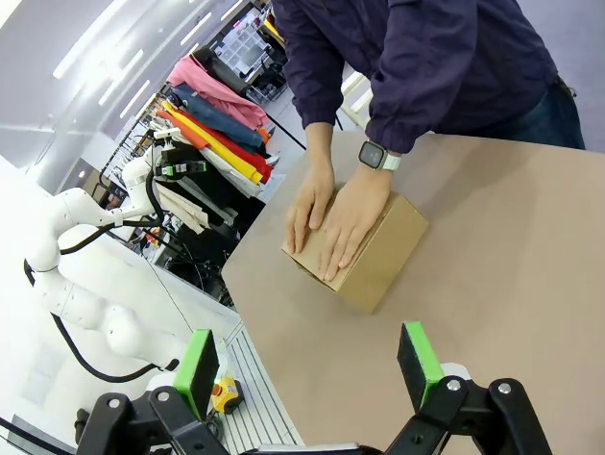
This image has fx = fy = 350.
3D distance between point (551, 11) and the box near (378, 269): 2.577 m
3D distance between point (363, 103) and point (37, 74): 2.948 m
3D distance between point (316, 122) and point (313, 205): 0.188 m
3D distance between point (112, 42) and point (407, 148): 4.261 m
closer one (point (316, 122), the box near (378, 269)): The box near (378, 269)
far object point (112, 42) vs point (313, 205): Point (112, 42)
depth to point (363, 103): 2.965 m
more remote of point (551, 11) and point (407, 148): Point (551, 11)
